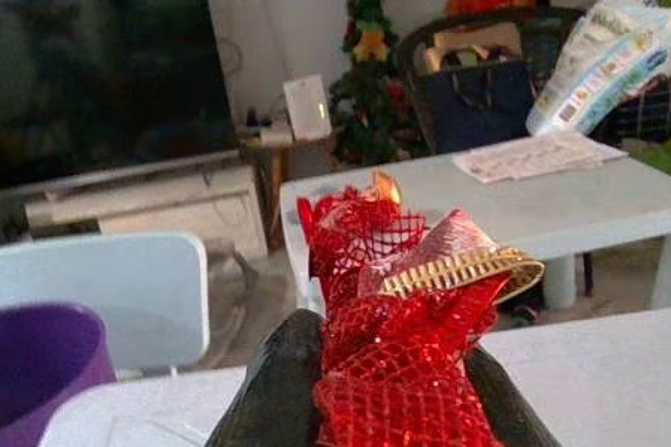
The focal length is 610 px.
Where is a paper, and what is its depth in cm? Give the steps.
Position in the image: (553, 153)
Endpoints: (459, 168), (602, 145)
Apparent size = sqrt((602 - 459)**2 + (168 - 145)**2) = 145 px
Real size ~ 30.0 cm
Depth = focal length * real size / apparent size = 610 * 30.0 / 145 = 126.2 cm
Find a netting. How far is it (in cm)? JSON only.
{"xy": [417, 444], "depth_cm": 5.8}
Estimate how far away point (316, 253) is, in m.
0.099
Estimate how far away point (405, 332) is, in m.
0.068
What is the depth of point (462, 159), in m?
1.318
